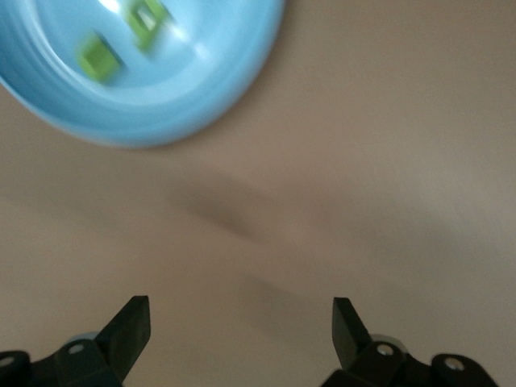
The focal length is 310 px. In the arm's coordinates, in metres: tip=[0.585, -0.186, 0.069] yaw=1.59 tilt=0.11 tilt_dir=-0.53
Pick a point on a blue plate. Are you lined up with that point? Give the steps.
Blue plate: at (121, 74)
Spot straight below the gripper: (252, 261)
Gap right in the image ≈ -0.083 m
Gap up in the image ≈ 0.136 m
Image right, in the arm's axes = (cos(yaw), sin(yaw)) = (cos(1.59), sin(1.59)) = (-0.019, 1.000)
Image up, in the arm's axes = (-sin(yaw), cos(yaw)) = (-1.000, -0.019)
Move = gap right · image right + gap up · image up = -0.083 · (-0.019, 1.000) + 0.136 · (-1.000, -0.019) = (-0.134, -0.086) m
Goal = tip + move = (0.585, -0.186) + (-0.134, -0.086) = (0.451, -0.272) m
Length of the move = √((-0.134)² + (-0.086)²) = 0.159 m
Lined up (within 0.02 m)? 0.159 ≥ 0.02, so no
